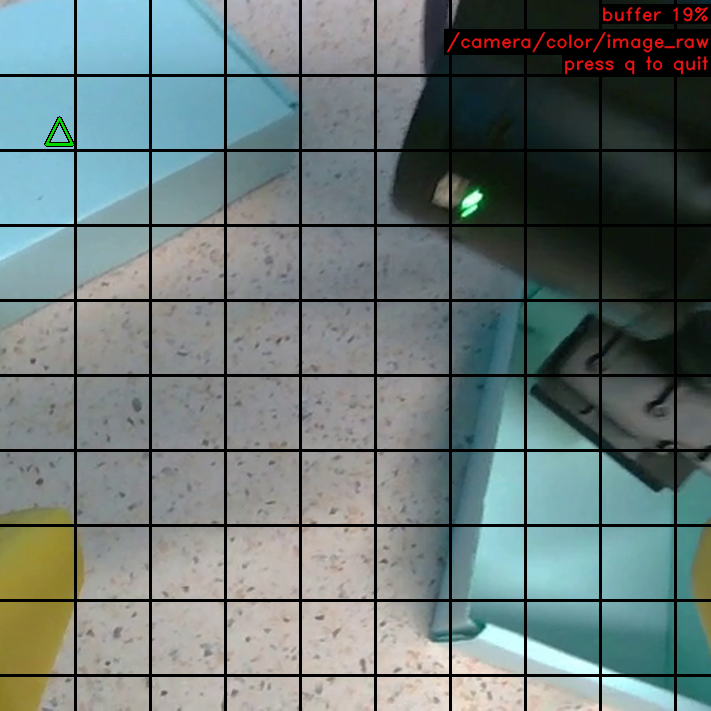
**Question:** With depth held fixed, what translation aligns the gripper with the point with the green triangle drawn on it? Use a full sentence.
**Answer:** 12.3 centimetres left and 2.1 centimetres up to line up with the point with the green triangle drawn on it.

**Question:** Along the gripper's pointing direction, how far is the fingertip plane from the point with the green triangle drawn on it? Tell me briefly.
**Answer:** Approx. 17.7 centimetres.

